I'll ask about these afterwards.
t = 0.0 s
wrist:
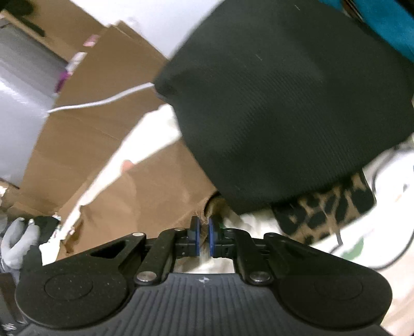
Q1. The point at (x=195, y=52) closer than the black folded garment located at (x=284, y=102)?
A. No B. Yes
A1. A. No

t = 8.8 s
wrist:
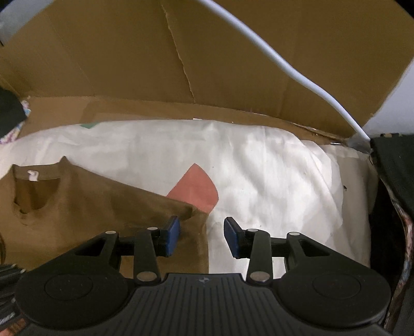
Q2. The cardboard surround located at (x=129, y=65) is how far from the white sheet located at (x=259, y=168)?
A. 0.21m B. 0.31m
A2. A. 0.21m

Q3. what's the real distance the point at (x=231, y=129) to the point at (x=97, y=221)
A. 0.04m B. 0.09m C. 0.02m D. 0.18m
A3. D. 0.18m

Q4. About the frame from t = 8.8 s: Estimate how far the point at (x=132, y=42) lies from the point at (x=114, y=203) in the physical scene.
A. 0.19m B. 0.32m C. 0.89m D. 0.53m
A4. A. 0.19m

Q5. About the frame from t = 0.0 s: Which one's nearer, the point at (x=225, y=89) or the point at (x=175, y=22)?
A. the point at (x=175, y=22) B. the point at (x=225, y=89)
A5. B. the point at (x=225, y=89)

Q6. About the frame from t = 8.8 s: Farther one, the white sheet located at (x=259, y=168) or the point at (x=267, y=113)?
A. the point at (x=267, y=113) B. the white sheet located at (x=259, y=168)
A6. A. the point at (x=267, y=113)

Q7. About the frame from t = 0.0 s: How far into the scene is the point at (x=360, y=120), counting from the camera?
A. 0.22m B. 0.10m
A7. B. 0.10m

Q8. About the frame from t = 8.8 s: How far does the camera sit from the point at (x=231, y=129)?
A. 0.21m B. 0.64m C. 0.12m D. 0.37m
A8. A. 0.21m

